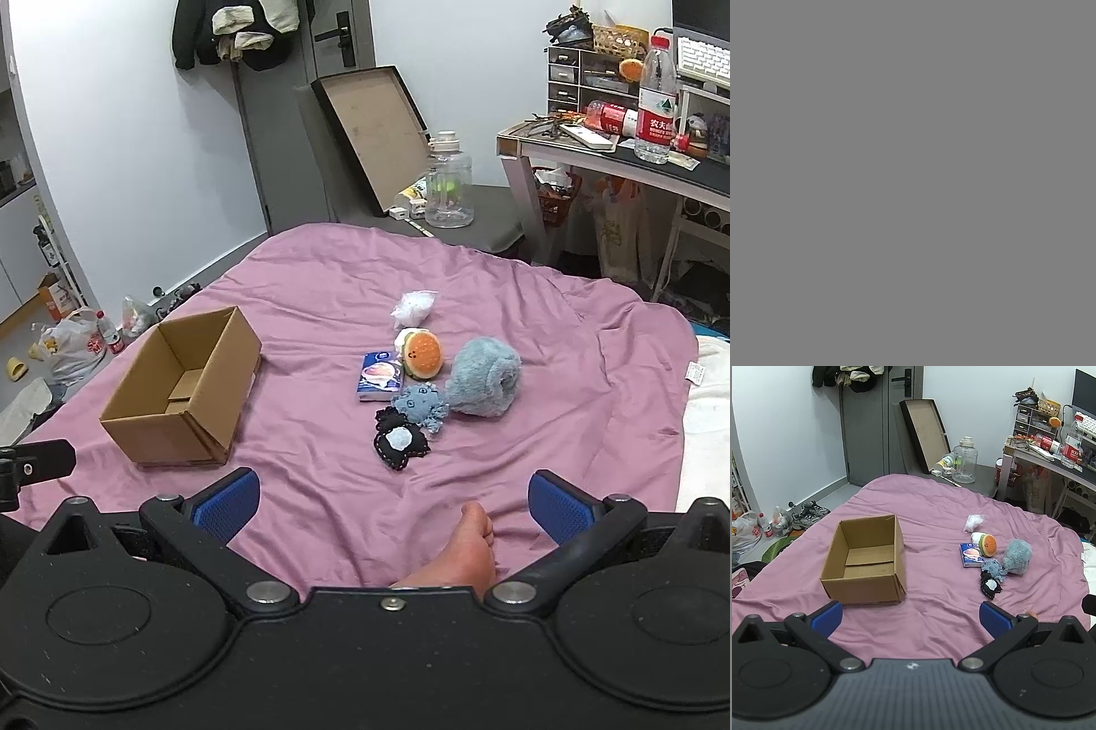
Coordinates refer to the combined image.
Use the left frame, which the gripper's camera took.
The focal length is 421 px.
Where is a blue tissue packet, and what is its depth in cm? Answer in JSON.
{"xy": [379, 377], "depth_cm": 51.3}
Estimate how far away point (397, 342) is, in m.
0.56
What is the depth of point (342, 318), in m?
0.66
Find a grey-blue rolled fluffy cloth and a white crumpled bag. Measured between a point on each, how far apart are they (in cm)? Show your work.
Grey-blue rolled fluffy cloth: at (485, 377), depth: about 44.4 cm
White crumpled bag: at (413, 306), depth: about 60.5 cm
Offset in the image plane: about 12.1 cm
Depth offset = 60.5 - 44.4 = 16.1 cm
Distance = sqrt(offset in the image plane^2 + depth offset^2) = sqrt(12.1^2 + 16.1^2) = 20.1 cm
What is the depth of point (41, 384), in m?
1.36
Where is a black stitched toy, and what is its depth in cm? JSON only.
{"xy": [401, 441], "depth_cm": 44.6}
